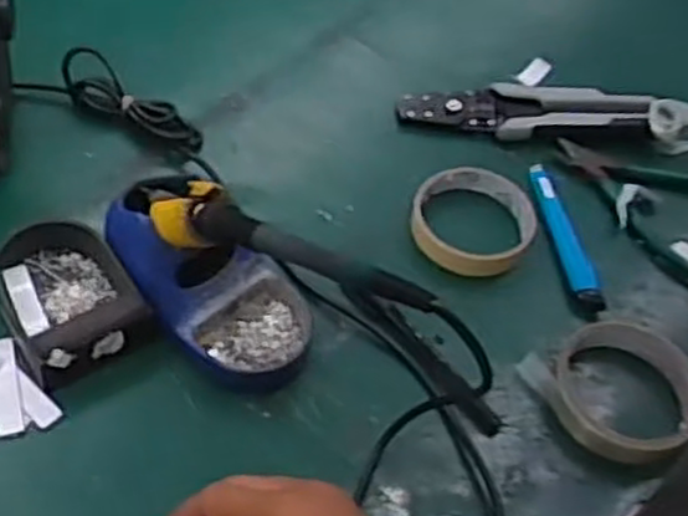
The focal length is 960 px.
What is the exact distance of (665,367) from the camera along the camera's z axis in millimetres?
619

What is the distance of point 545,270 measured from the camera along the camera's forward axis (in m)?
0.659

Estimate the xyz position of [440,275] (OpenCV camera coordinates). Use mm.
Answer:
(63, 11, 641)

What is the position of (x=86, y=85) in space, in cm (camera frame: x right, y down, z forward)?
(-18.5, -12.4, 67.5)

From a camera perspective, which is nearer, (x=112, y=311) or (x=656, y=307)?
(x=112, y=311)

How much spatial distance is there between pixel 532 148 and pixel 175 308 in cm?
30.2

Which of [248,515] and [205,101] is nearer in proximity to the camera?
[248,515]

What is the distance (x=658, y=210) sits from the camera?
69.4 centimetres

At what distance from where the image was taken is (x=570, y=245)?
26.00 inches

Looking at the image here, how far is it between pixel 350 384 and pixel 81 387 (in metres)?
0.161

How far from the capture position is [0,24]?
22.79 inches

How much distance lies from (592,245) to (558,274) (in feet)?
0.106

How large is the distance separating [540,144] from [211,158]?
9.50 inches

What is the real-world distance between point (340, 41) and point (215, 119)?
139 mm

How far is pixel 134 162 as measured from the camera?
0.665 m

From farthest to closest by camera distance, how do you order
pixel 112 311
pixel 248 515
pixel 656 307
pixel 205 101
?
pixel 205 101, pixel 656 307, pixel 112 311, pixel 248 515

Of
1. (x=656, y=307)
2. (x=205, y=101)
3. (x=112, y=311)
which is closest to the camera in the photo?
(x=112, y=311)

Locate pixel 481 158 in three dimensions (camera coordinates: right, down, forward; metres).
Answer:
(0.099, -0.072, 0.709)

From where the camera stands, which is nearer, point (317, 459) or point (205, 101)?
point (317, 459)

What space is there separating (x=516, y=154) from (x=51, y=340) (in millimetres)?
362

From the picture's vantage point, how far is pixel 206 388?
55.7cm

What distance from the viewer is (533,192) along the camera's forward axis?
68.4 cm

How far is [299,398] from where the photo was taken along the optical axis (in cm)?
57.1
